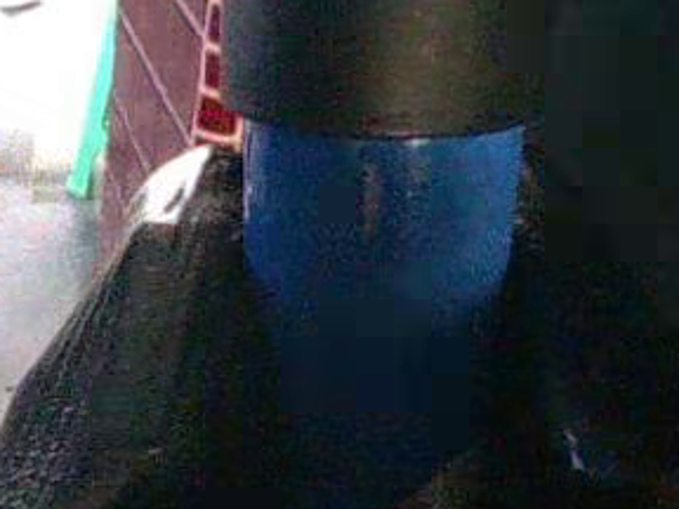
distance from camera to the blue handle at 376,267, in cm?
6.6 centimetres
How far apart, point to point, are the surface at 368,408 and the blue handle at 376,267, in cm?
1.2 centimetres
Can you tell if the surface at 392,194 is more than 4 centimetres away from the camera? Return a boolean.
True
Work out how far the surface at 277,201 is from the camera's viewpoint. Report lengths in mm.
67 millimetres
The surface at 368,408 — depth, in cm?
7.1 centimetres
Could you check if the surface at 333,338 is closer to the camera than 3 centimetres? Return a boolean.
False
